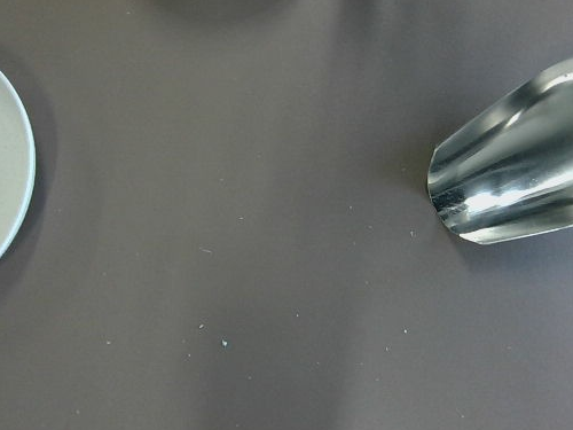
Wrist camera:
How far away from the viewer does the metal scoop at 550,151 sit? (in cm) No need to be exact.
32
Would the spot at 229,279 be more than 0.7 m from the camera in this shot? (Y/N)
N
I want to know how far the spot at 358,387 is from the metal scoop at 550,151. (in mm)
190
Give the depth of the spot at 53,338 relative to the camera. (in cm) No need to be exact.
37
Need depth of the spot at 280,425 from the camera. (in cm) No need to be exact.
34
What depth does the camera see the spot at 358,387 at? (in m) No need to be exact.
0.34
